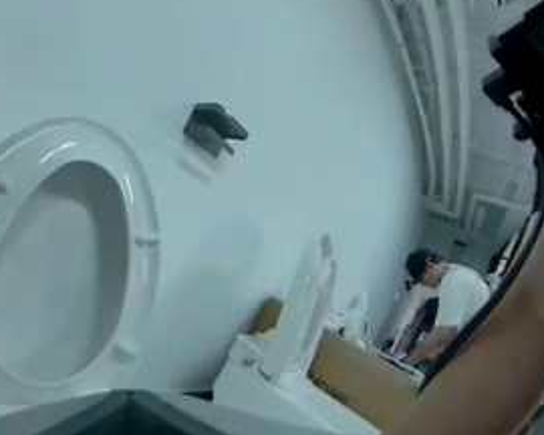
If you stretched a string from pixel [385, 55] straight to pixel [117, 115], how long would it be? 2.10 metres
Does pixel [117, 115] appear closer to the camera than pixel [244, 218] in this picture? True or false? true
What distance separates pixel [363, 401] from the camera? 1.18 metres
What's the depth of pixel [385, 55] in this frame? 2.17 metres
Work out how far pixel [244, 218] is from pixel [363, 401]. 0.87 metres
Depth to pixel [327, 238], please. 1.26 metres
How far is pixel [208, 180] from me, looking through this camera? 1.02 metres
